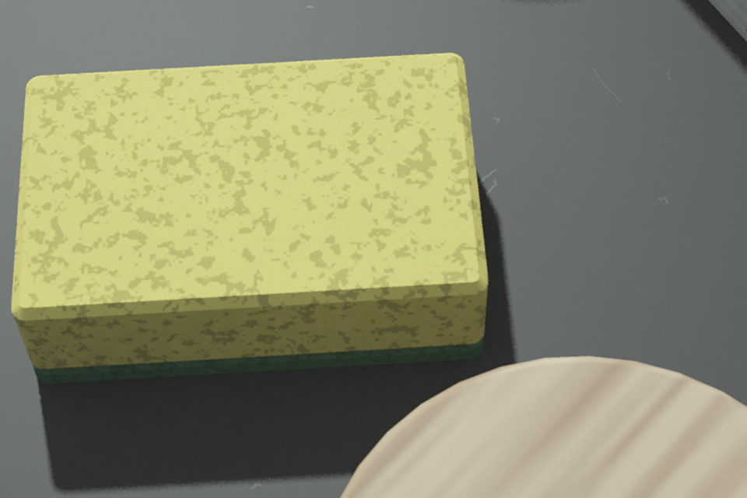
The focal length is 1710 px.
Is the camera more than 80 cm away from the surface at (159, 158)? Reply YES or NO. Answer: NO
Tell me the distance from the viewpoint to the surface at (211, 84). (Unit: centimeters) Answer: Roughly 40.1 cm from the viewpoint.
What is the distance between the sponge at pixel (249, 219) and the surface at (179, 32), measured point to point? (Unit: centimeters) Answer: My estimate is 9.0 cm.
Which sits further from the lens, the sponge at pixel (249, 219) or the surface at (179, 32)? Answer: The more distant is the surface at (179, 32).
